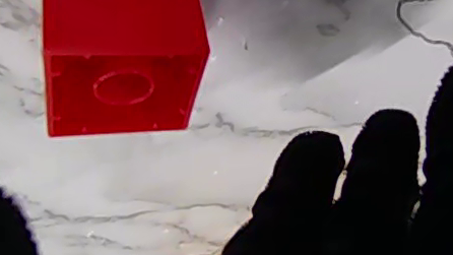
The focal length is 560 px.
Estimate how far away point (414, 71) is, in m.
0.19
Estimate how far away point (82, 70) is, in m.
0.12
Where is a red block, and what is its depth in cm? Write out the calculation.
Pixel: (125, 41)
Edges: (44, 57), (208, 49)
Span in the image = √((208 − 44)² + (57 − 49)²) = 164 px
Actual span ≈ 3.1 cm
Distance from the camera = focal length × actual span ÷ span in the image = 560 × 3.1 ÷ 164 = 10.6 cm
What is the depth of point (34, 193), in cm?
19.0
